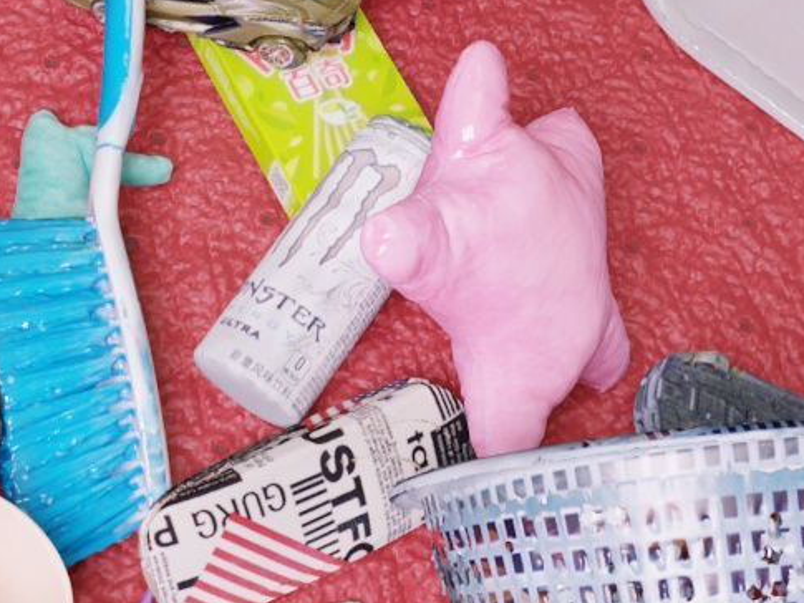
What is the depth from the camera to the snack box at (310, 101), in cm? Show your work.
Opposite edges: (193, 37), (293, 215)
Real size across the line of sight ≈ 10.6 cm
Size in the image = √((293 − 193)² + (215 − 37)²) = 204 px
Focal length ≈ 1520 px
Depth = focal length × real size / size in the image = 1520 × 10.6 / 204 = 79.0 cm
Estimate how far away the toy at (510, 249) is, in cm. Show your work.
Opposite edges: (446, 81), (618, 380)
Real size across the line of sight ≈ 15.6 cm
Size in the image = √((618 − 446)² + (380 − 81)²) = 345 px
Depth = focal length × real size / size in the image = 1520 × 15.6 / 345 = 68.7 cm
